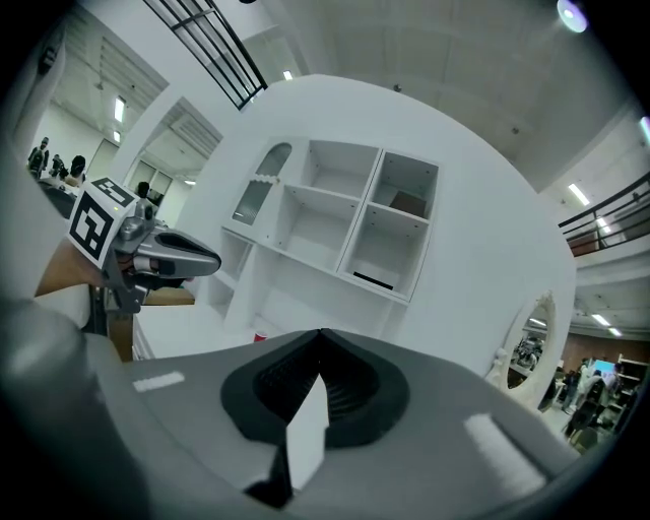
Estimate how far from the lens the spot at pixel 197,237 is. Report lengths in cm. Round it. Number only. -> 120
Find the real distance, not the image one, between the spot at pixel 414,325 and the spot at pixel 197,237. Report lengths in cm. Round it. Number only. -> 180
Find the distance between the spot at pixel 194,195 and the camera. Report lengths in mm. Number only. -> 1384
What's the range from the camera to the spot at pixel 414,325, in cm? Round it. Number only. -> 67
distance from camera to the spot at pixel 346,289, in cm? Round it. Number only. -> 80
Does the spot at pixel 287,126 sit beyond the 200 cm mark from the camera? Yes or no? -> No.
